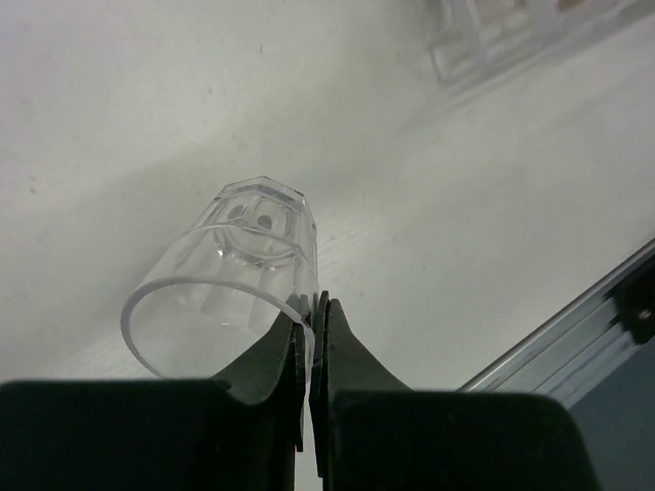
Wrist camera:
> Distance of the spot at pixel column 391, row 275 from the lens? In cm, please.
31 cm
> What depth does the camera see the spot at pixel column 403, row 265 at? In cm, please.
32 cm
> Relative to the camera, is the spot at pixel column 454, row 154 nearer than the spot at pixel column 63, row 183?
no
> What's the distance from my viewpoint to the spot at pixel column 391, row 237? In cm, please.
31 cm
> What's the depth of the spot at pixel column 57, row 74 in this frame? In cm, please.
23 cm
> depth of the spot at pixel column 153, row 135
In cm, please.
25 cm
